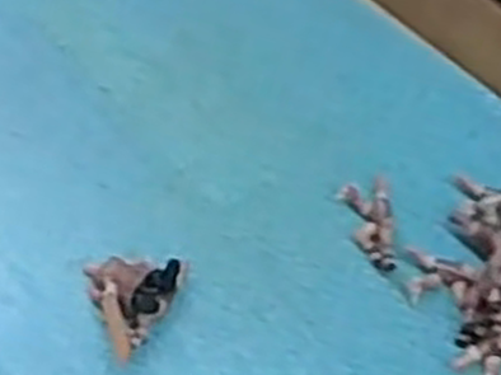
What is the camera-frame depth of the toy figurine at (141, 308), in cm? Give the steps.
Opposite edges: (125, 258), (125, 361)
Real span across the line of sight ≈ 6.0 cm
Span in the image = 361 − 258 = 103 px
Focal length ≈ 1010 px
Distance = focal length × real span ÷ span in the image = 1010 × 6.0 ÷ 103 = 58.8 cm
